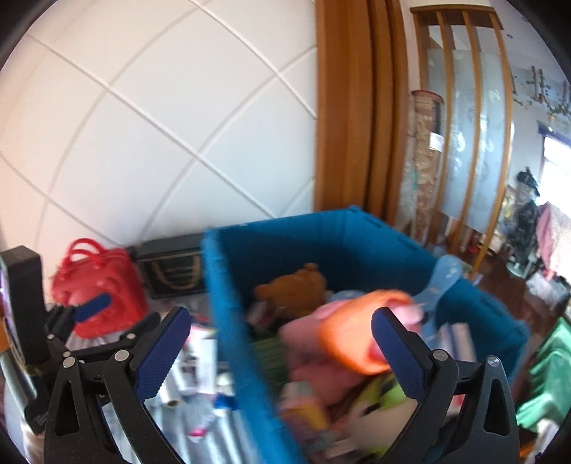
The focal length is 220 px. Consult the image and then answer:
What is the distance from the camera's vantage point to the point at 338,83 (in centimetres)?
62.6

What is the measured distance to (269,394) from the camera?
167 millimetres

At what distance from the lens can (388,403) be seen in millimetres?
177

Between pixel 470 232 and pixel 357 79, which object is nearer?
pixel 357 79

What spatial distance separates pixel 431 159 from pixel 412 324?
3.623 feet

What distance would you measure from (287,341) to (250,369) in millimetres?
125

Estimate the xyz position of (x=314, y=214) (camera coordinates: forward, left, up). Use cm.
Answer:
(55.9, -8.8, 7.4)

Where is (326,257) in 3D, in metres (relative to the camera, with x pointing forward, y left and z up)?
(0.617, -0.128, -0.039)

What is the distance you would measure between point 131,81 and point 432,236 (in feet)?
5.904

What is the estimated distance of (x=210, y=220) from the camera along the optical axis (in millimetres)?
777

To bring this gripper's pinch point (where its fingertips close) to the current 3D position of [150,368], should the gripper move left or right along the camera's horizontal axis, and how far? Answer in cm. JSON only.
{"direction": "left", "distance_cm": 5.1}

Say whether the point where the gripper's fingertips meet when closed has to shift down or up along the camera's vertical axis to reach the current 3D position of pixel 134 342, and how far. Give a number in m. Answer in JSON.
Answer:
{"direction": "down", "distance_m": 0.040}

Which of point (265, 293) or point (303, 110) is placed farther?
point (303, 110)

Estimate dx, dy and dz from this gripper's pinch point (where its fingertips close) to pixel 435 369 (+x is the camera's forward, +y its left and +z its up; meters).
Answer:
(-0.073, -0.056, -0.010)

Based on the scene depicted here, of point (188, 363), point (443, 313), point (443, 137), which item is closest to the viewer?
point (443, 313)

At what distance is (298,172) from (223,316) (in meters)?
0.712

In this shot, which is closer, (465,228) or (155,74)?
(155,74)

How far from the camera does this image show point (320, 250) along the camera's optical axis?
602 millimetres

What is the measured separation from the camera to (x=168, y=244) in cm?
65.2

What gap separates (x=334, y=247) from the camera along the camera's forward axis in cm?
61.9

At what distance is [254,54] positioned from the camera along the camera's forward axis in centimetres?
55.4

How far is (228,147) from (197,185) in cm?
16.5

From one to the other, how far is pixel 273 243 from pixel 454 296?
42.4 centimetres

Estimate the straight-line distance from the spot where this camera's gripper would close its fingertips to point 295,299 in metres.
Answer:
0.316

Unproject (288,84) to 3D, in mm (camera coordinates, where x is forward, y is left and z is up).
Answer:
(659, -27, 584)

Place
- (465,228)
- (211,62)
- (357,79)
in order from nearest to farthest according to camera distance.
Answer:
(211,62) → (357,79) → (465,228)

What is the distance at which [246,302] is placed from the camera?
572mm
